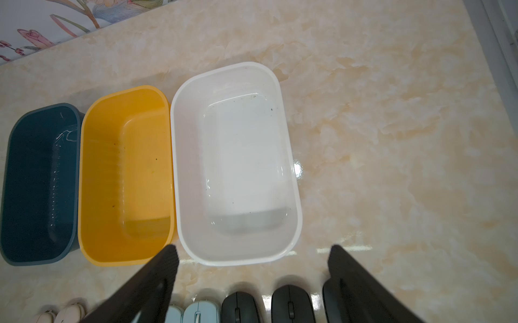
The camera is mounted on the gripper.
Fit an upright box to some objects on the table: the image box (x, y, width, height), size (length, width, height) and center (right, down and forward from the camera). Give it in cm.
white plastic bin: [171, 62, 131, 204], [24.5, 16.4, 6.3], [-3.5, -0.2, 27.1] cm

